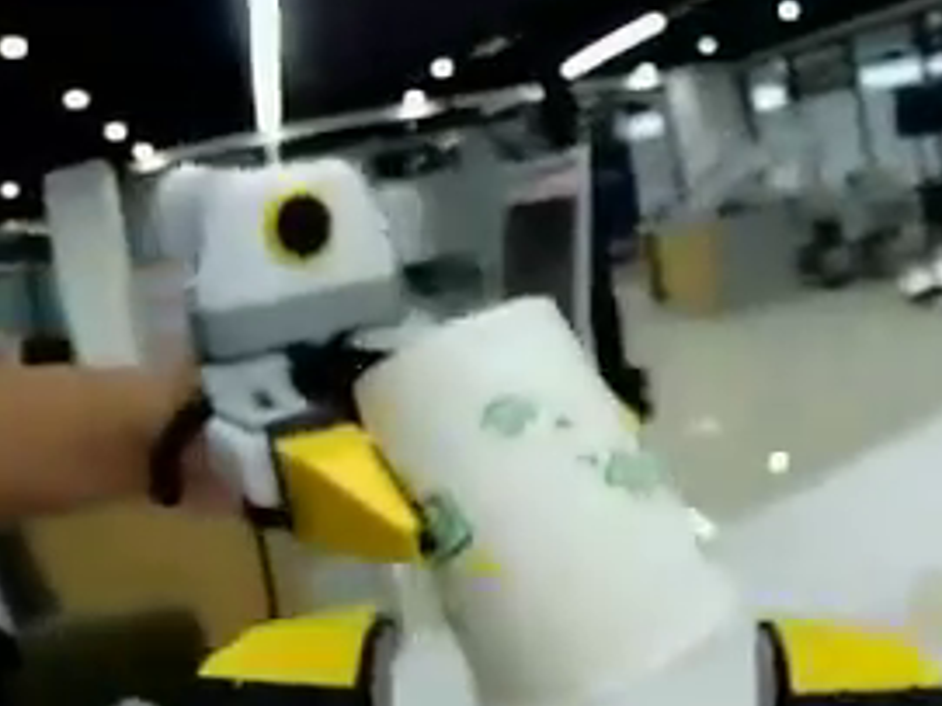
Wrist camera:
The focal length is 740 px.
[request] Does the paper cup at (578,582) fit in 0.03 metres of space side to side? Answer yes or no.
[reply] No.
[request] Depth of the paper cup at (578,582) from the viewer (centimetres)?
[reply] 13.6 centimetres.
